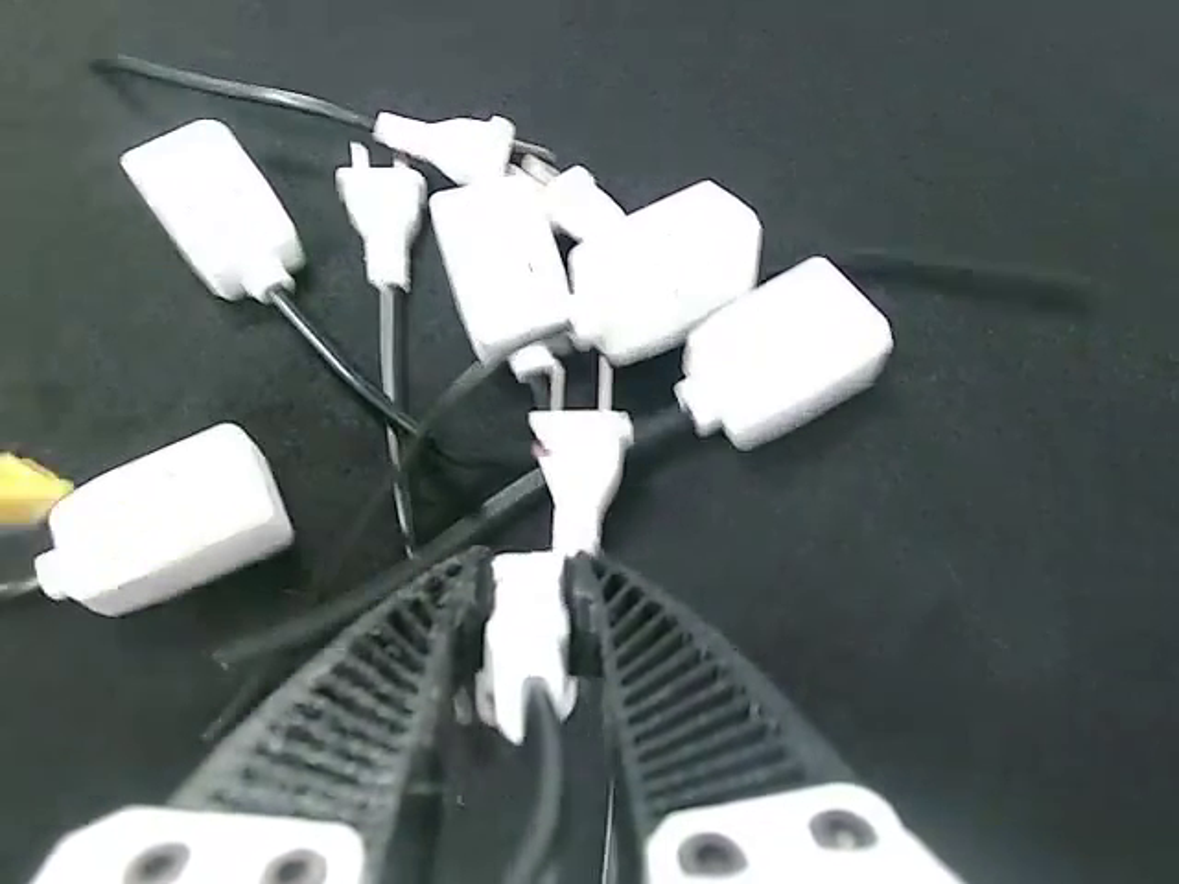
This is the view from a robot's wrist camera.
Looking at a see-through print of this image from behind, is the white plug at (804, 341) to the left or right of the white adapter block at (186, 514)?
left

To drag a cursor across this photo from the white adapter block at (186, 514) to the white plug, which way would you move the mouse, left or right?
right

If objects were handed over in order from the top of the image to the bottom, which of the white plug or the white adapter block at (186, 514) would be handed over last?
the white adapter block

